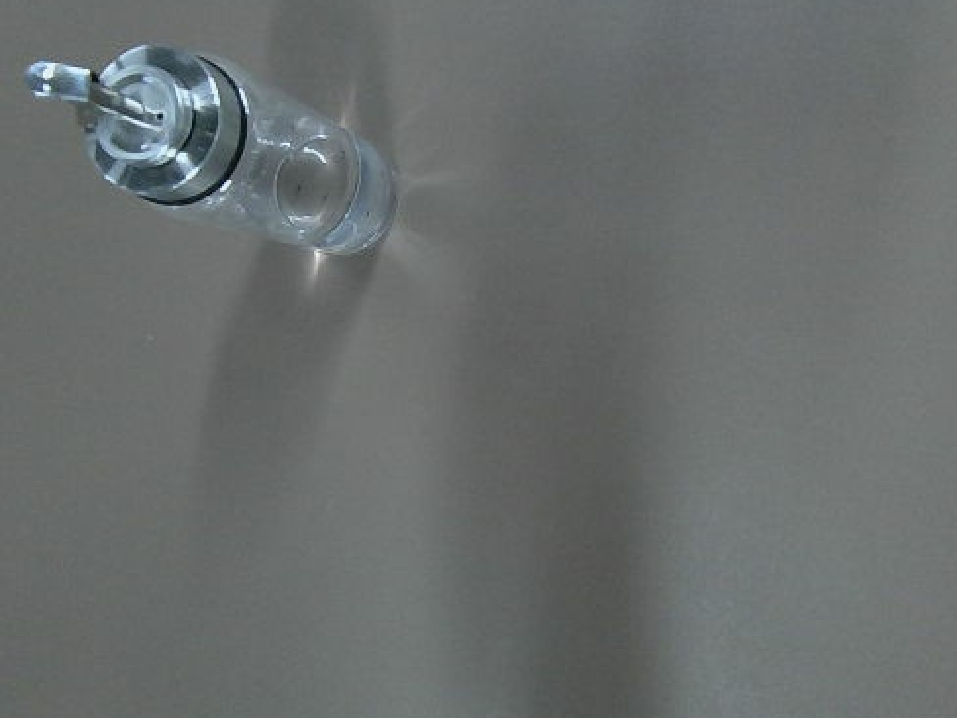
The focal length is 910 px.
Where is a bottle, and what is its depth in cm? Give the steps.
Location: (195, 138)
Endpoints: (174, 215), (245, 73)
Apparent size = sqrt((245 - 174)**2 + (215 - 73)**2) = 159 px
Real size ~ 5.6 cm
Distance from the camera = focal length * real size / apparent size = 910 * 5.6 / 159 = 32.1 cm
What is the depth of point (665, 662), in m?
0.424
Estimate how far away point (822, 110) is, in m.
0.415
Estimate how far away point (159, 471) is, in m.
0.477
